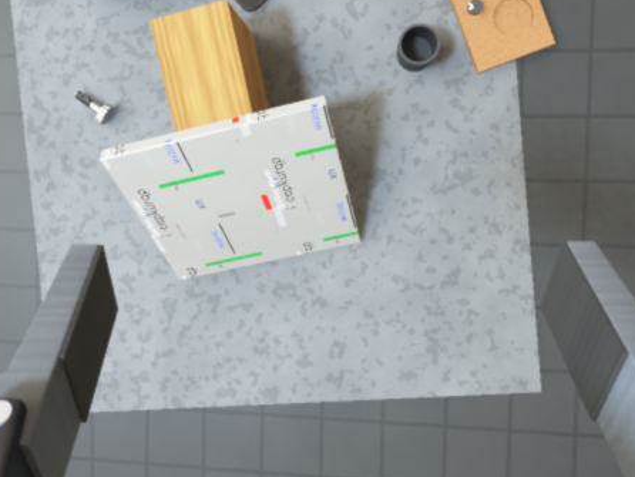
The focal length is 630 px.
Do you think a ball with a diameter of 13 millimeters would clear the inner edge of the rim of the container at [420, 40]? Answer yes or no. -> Yes.
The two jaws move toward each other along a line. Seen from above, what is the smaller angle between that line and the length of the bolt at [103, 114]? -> 35°.
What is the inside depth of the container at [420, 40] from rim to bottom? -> 33 millimeters.
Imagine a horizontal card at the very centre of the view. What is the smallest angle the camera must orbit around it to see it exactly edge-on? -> 83°.
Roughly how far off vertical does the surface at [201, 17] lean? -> 90°.
